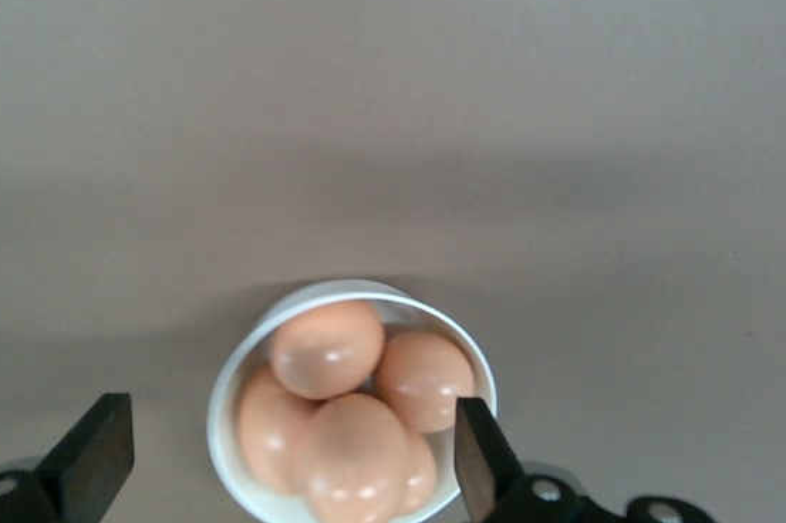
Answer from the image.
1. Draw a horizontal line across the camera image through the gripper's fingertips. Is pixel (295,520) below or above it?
Below.
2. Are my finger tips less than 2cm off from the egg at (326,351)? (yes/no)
No.
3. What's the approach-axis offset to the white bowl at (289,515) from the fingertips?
Approximately 6.6cm.
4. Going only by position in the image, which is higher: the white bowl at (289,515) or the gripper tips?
The gripper tips.
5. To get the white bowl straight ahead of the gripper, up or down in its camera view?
Down.
